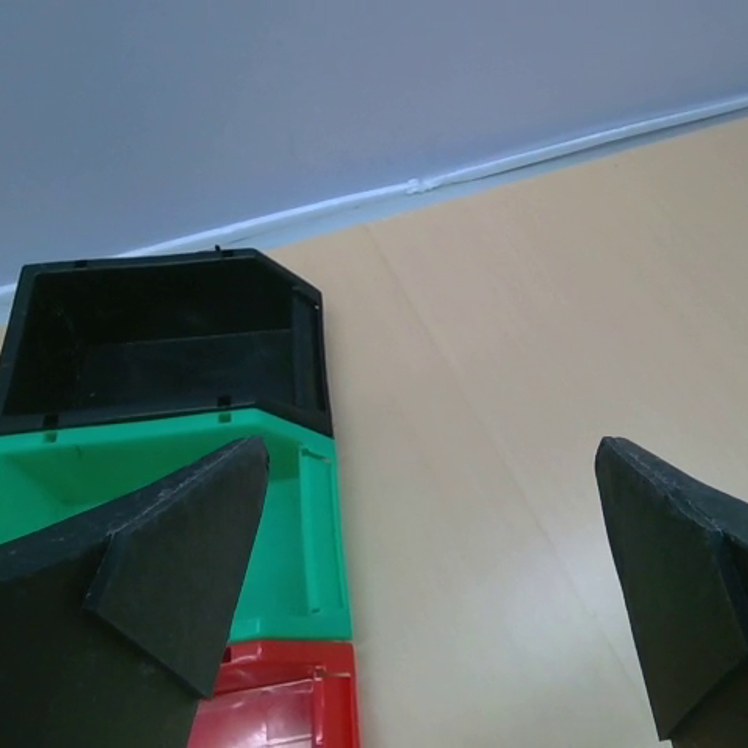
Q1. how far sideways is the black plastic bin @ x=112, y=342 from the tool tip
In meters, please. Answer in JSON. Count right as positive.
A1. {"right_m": -0.238}

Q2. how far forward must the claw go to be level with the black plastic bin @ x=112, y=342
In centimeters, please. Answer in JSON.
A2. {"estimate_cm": 21.5}

